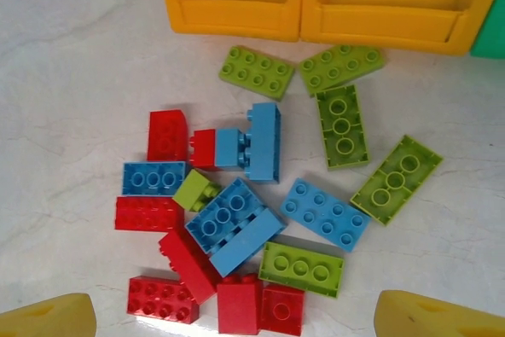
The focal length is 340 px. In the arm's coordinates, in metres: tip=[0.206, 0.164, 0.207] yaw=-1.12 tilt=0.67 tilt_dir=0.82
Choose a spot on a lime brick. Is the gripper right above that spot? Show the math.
Lime brick: at (301, 269)
Going straight down, the gripper lands at: (297, 262)
Gap right in the image ~ 0.003 m
Gap up in the image ~ -0.006 m
Image right, in the arm's axes = (cos(yaw), sin(yaw)) = (cos(-1.12), sin(-1.12)) = (0.436, -0.900)
Image up, in the arm's axes = (-sin(yaw), cos(yaw)) = (0.900, 0.436)
Move = gap right * image right + gap up * image up = 0.003 * (0.436, -0.900) + (-0.006) * (0.900, 0.436) = (-0.004, -0.005) m
Target = tip + move = (0.206, 0.164) + (-0.004, -0.005) = (0.202, 0.159) m
Length of the move = sqrt((-0.004)**2 + (-0.005)**2) = 0.006 m
Lined up (within 0.02 m)? 0.006 < 0.02, so yes
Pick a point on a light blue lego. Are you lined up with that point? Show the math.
Light blue lego: at (240, 247)
Going straight down, the gripper lands at: (297, 262)
Gap right in the image ~ -0.041 m
Gap up in the image ~ 0.012 m
Image right, in the arm's axes = (cos(yaw), sin(yaw)) = (cos(-1.12), sin(-1.12)) = (0.436, -0.900)
Image up, in the arm's axes = (-sin(yaw), cos(yaw)) = (0.900, 0.436)
Move = gap right * image right + gap up * image up = -0.041 * (0.436, -0.900) + 0.012 * (0.900, 0.436) = (-0.007, 0.042) m
Target = tip + move = (0.206, 0.164) + (-0.007, 0.042) = (0.199, 0.206) m
Length of the move = sqrt((-0.007)**2 + 0.042**2) = 0.043 m
Lined up (within 0.02 m)? 0.043 >= 0.02, so no
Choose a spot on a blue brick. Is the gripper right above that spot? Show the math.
Blue brick: at (318, 211)
Going straight down, the gripper lands at: (297, 262)
Gap right in the image ~ 0.019 m
Gap up in the image ~ 0.040 m
Image right, in the arm's axes = (cos(yaw), sin(yaw)) = (cos(-1.12), sin(-1.12)) = (0.436, -0.900)
Image up, in the arm's axes = (-sin(yaw), cos(yaw)) = (0.900, 0.436)
Move = gap right * image right + gap up * image up = 0.019 * (0.436, -0.900) + 0.040 * (0.900, 0.436) = (0.044, 0.000) m
Target = tip + move = (0.206, 0.164) + (0.044, 0.000) = (0.250, 0.164) m
Length of the move = sqrt(0.044**2 + 0.000**2) = 0.044 m
Lined up (within 0.02 m)? 0.044 >= 0.02, so no
